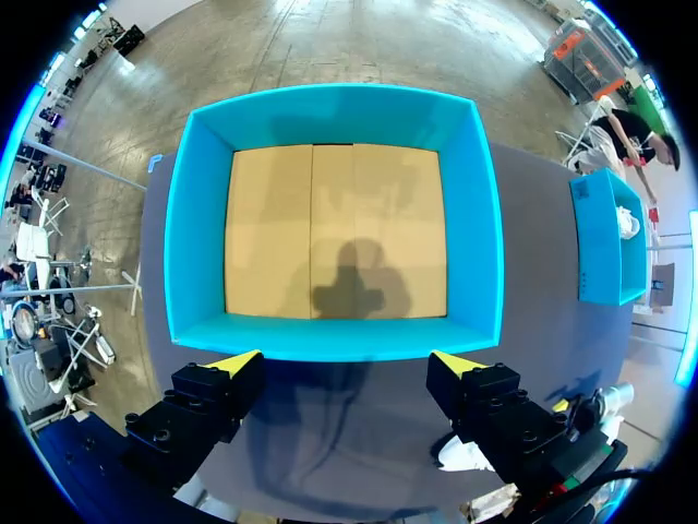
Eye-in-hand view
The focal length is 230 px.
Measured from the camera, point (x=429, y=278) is 34.0 cm away.
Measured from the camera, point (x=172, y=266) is 21.0 cm away.
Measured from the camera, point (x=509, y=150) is 34.7 cm away.
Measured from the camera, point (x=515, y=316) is 34.5 cm away.
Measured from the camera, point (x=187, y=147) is 21.1 cm away.
